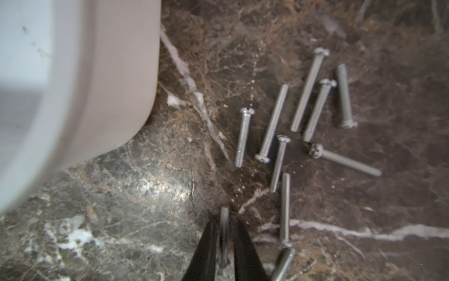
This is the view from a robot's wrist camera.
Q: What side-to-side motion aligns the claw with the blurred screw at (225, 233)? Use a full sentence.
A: Compared with the fingertips, the blurred screw at (225, 233) sits off to the side by 0.001 meters to the right.
